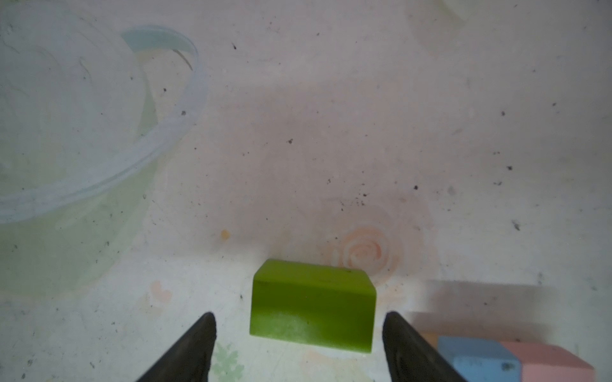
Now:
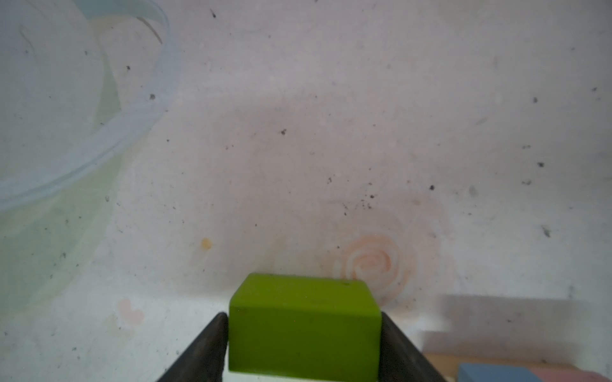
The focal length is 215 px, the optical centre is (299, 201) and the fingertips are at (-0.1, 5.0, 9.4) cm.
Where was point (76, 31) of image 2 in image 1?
[124, 61]
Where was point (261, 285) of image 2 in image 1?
[277, 266]
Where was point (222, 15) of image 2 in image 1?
[241, 47]
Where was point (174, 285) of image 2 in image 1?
[198, 269]
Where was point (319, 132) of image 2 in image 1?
[320, 141]
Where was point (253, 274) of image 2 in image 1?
[270, 259]
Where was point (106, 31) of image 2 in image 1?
[148, 61]
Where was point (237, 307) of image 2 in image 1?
[261, 281]
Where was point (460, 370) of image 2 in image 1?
[439, 341]
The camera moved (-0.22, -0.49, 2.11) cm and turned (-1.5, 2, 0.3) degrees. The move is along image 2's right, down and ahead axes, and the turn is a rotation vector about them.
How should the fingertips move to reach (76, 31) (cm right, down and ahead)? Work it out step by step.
Match in image 1: (124, 61)
Lens distortion: small
Corrected for the turn = (124, 61) rotated by (1.5, -2, -0.3) degrees = (107, 49)
Shift in x = 107 - 76 = 31 px
Pixels from centre = 107 - 299 = -192 px
Depth = (focal length × move right - pixels from centre × move ahead) / shift = (215 × (-0.22) - (-192) × 2.11) / 31 = (-47.3 - (-405.12)) / 31 = 357.82 / 31 = 11.5 cm
Right of the camera ≈ -11.9 cm
Down from the camera ≈ -8.6 cm
Offset = (right, down, depth) - fingertips = (-11.9, -8.6, 11.5) - (-0.1, 5.0, 9.4) = (-11.8, -13.6, 2.1) cm
Between the fingers? no
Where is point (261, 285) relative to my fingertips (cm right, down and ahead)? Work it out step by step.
Match in image 1: (277, 266)
Lens distortion: small
Corrected for the turn = (277, 266) rotated by (1.5, -2, -0.3) degrees = (270, 260)
Shift in y = 260 - 285 = -25 px
Pixels from centre = 260 - 201 = 59 px
Depth = (focal length × move down - pixels from centre × move ahead) / shift = (215 × (-0.49) - 59 × 2.11) / (-25) = (-105.35 - 124.49) / (-25) = -229.84 / (-25) = 9.2 cm
Right of the camera ≈ -1.6 cm
Down from the camera ≈ 3.3 cm
Offset = (right, down, depth) - fingertips = (-1.6, 3.3, 9.2) - (-0.1, 5.0, 9.4) = (-1.5, -1.7, -0.2) cm
Between the fingers? maybe
